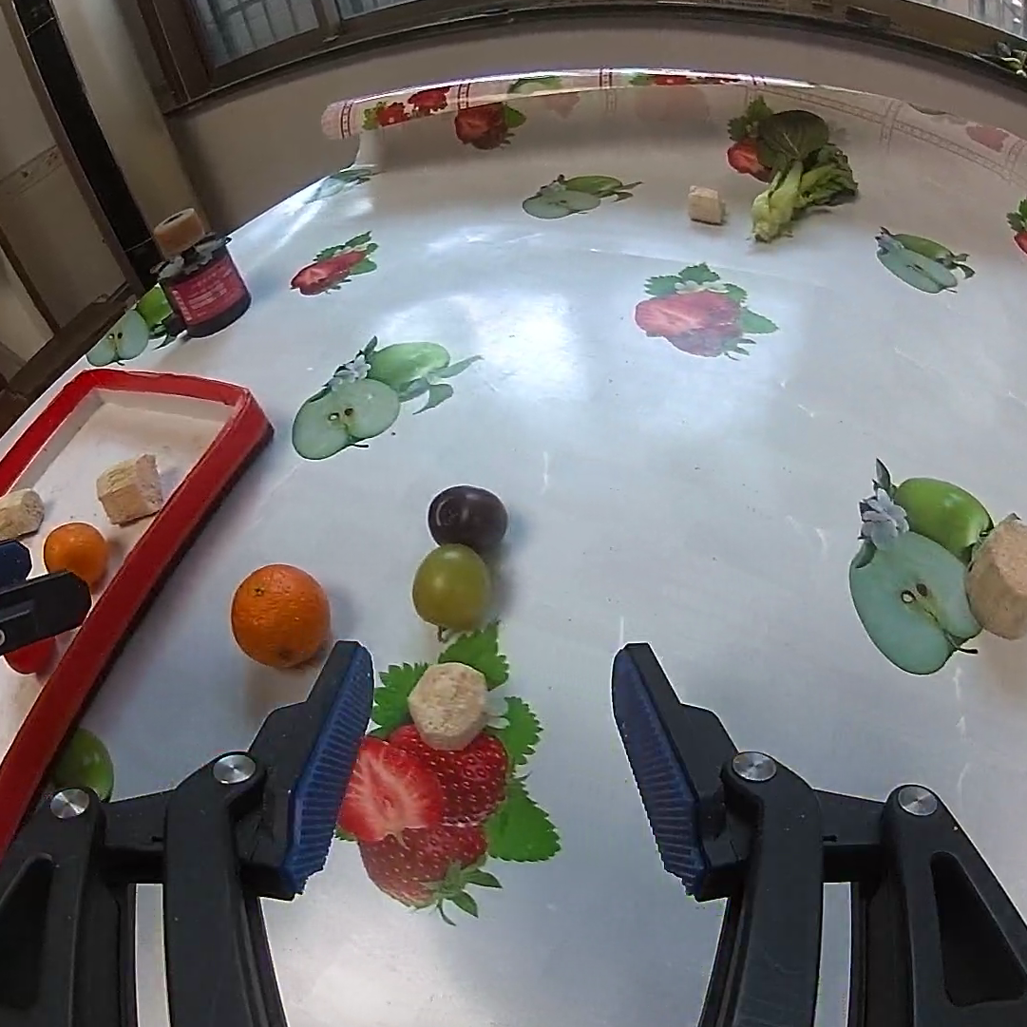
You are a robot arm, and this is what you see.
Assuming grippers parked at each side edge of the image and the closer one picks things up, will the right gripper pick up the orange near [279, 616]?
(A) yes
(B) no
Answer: B
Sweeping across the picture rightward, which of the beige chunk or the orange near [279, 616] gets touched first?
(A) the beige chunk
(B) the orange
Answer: B
